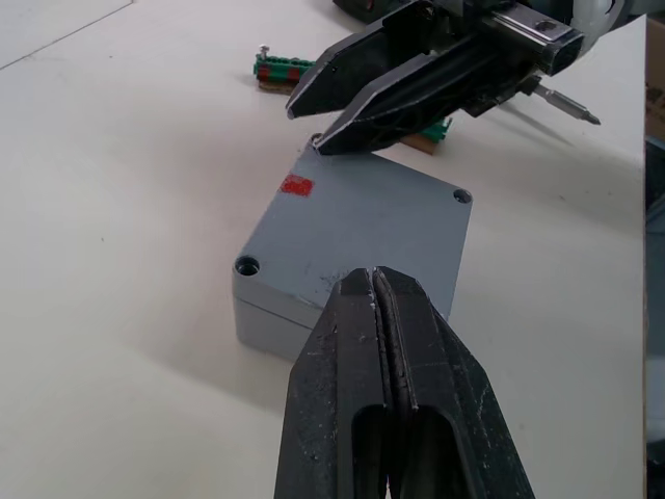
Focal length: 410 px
[INFO] depth to the lid located at (364, 222): 146mm
[INFO] camera depth of the spot at (424, 378): 60mm
[INFO] less depth (the spot at (534, 151) vs the spot at (365, 60)): The spot at (365, 60)
[INFO] the spot at (410, 358) camera distance: 63mm
[INFO] sensor-to-spot at (579, 191) distance: 275mm
[INFO] the spot at (471, 367)/the spot at (368, 206) farther from lens: The spot at (368, 206)
